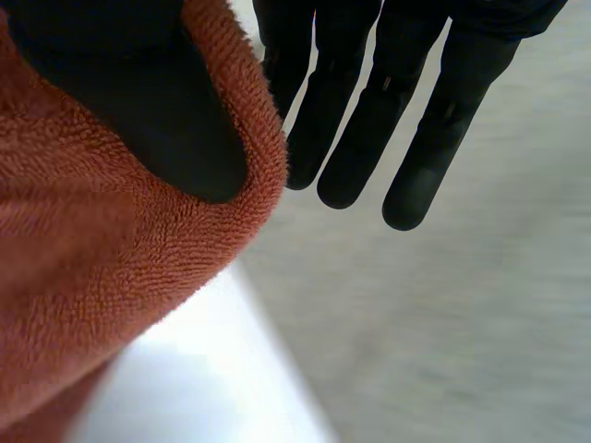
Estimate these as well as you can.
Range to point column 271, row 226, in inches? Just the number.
24.1
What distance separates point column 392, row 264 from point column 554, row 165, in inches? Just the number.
9.3
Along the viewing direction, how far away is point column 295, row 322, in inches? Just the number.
21.3
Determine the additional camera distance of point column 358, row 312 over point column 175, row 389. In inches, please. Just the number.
7.8
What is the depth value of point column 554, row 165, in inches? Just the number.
17.9
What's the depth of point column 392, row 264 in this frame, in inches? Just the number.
19.9
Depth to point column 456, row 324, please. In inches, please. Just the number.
17.6
